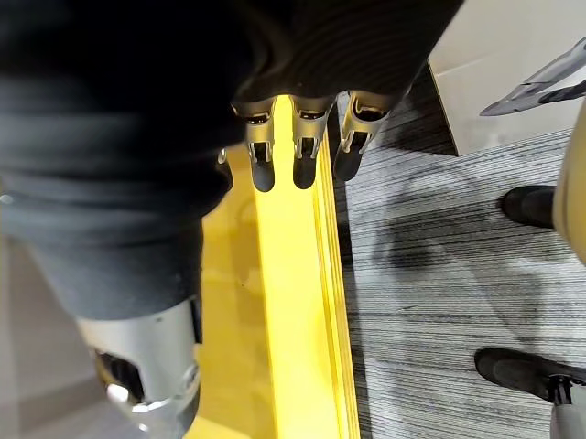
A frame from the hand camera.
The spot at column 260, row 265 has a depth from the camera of 17.4 inches.
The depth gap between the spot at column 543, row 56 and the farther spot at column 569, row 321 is 8.9 inches.
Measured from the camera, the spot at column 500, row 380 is 16.7 inches away.
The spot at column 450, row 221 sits 18.7 inches from the camera.
